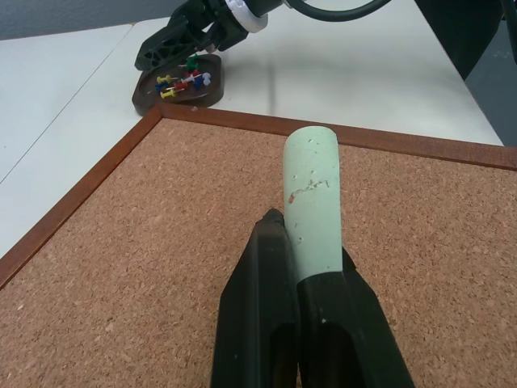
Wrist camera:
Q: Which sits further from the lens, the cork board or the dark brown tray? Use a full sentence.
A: Between the cork board and the dark brown tray, the one that lies farther from the camera is the dark brown tray.
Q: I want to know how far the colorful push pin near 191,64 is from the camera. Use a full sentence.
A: The camera is separated from the colorful push pin near 191,64 by 0.331 m.
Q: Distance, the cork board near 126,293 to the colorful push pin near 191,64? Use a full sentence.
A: The vector from the cork board near 126,293 to the colorful push pin near 191,64 has a length of 0.250 m.
